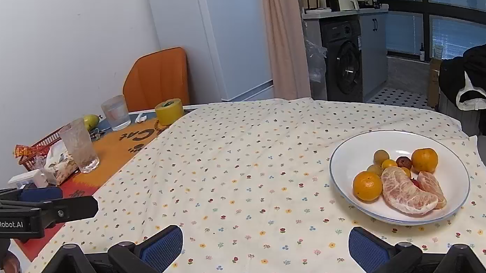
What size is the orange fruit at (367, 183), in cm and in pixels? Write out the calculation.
Actual size ≈ 3.8 cm
Edges: (367, 171), (367, 201)
Apparent size = 201 − 171 = 30 px
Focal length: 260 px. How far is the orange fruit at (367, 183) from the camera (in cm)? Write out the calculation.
Distance = focal length × actual size ÷ apparent size = 260 × 3.8 ÷ 30 = 32.9 cm
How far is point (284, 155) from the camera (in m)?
0.459
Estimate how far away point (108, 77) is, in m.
1.197
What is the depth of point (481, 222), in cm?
25.0
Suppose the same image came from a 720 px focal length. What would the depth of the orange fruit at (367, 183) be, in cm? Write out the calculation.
Distance = focal length × actual size ÷ apparent size = 720 × 3.8 ÷ 30 = 91.2 cm
